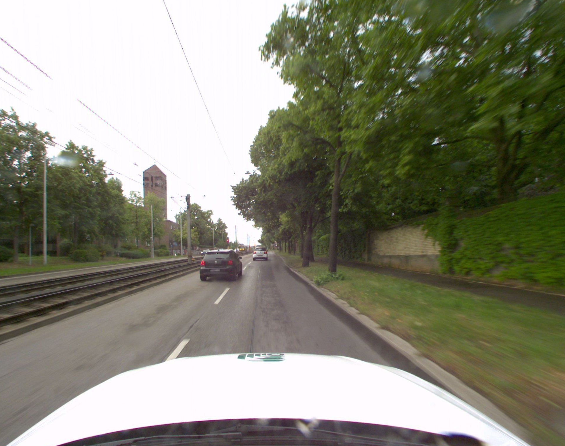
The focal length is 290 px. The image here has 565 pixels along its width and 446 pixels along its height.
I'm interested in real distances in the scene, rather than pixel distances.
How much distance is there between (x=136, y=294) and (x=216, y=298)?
296 cm

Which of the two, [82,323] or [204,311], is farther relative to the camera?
[204,311]

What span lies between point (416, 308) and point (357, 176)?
10.3m

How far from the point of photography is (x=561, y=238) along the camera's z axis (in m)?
7.88

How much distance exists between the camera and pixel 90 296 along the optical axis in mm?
8252

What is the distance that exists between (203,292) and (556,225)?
1004cm

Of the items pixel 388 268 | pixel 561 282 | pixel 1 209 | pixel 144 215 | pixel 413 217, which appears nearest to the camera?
pixel 561 282

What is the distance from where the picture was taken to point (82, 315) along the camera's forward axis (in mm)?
6000

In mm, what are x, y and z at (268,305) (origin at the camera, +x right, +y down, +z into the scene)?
(-381, 2113, 7278)

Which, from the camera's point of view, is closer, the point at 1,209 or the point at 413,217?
the point at 413,217

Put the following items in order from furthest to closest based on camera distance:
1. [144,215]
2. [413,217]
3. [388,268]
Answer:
[144,215]
[388,268]
[413,217]

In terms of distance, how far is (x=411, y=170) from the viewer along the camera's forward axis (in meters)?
8.23

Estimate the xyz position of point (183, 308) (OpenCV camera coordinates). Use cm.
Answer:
(-252, 212, 688)

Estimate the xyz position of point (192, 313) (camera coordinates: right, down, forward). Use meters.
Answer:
(-2.11, 2.08, 6.36)

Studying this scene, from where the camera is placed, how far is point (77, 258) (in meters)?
33.1

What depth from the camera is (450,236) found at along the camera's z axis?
1215 cm

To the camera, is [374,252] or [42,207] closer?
[374,252]

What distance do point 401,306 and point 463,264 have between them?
267 inches

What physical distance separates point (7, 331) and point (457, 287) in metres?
11.2

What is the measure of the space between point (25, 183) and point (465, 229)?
34293 mm

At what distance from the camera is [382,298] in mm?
6746

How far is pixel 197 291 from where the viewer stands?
9689 mm

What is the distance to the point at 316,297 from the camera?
866 cm
